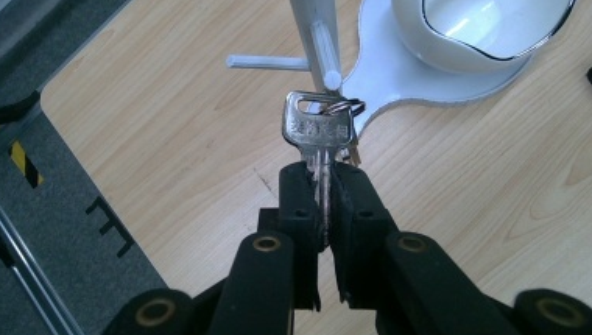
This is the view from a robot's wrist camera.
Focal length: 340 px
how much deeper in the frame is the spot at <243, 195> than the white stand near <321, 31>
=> Roughly 213 millimetres farther from the camera.
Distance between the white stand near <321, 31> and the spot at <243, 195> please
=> Best guess: 238 millimetres.
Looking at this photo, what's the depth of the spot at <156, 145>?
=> I'd say 370 millimetres.
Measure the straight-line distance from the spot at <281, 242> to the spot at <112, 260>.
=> That's roughly 1135 millimetres.
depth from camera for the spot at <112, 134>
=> Depth: 381 millimetres.
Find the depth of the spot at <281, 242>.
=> I'd estimate 73 millimetres.
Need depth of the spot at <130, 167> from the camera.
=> It's 371 millimetres away.
